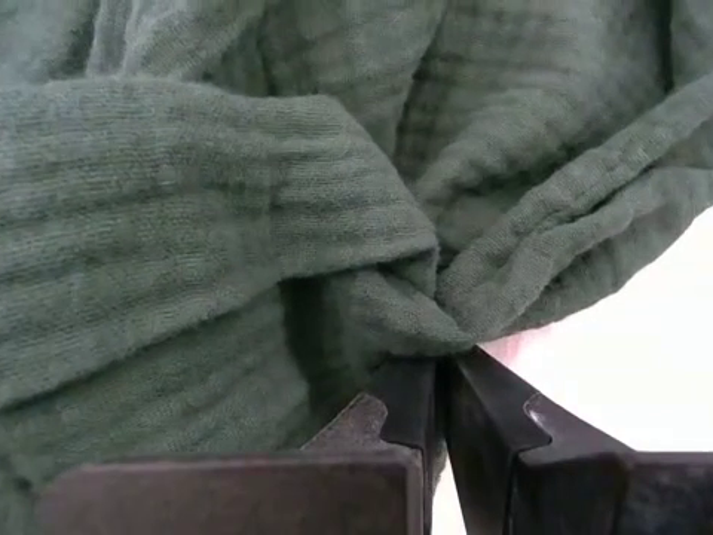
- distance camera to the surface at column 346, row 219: 9.3 cm
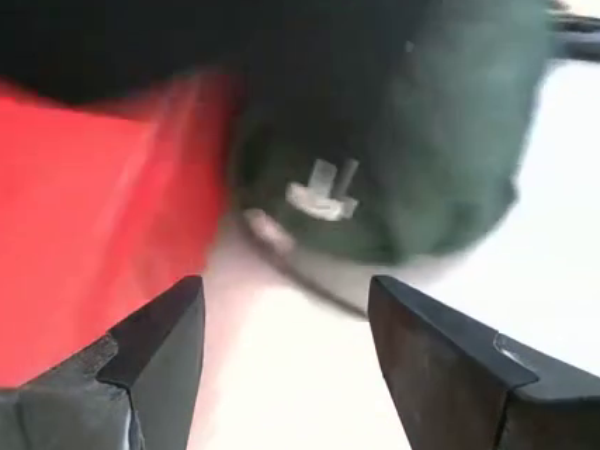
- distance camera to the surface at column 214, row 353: 38.5 cm
